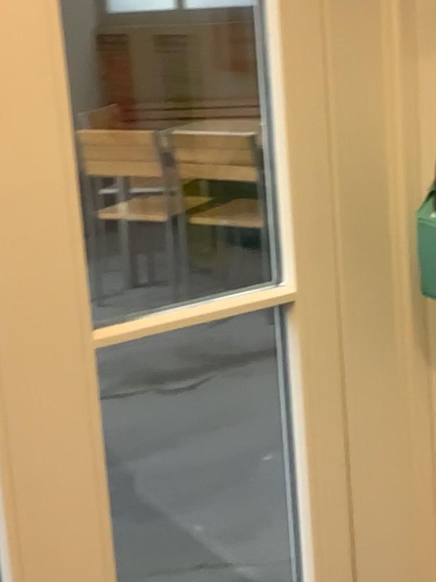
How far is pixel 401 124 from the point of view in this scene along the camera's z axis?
6.26 ft

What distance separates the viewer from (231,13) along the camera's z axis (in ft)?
7.45

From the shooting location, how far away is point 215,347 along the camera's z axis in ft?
8.38

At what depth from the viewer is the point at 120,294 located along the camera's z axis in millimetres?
3032

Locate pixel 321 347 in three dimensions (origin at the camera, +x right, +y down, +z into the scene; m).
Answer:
(0.18, 0.10, 1.95)

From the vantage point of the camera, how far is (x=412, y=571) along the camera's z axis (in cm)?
210

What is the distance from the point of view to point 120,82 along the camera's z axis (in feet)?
9.44

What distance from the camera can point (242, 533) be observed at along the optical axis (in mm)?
2927

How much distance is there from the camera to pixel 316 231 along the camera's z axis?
189 centimetres

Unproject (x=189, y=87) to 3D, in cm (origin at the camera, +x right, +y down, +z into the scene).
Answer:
(-7, -50, 277)

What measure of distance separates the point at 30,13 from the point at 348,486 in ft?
3.32

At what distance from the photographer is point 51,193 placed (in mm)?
1653

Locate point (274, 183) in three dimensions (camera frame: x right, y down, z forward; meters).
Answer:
(0.09, -0.18, 1.84)
